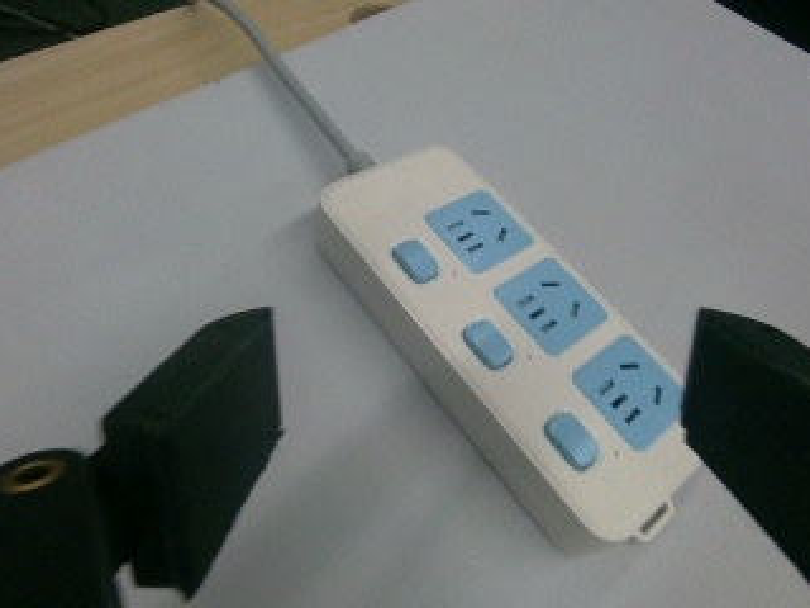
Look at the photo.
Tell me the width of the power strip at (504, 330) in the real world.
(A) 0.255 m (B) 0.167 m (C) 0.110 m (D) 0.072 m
(D) 0.072 m
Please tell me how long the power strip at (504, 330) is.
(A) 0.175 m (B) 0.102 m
(A) 0.175 m
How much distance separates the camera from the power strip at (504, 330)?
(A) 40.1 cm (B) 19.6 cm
(B) 19.6 cm
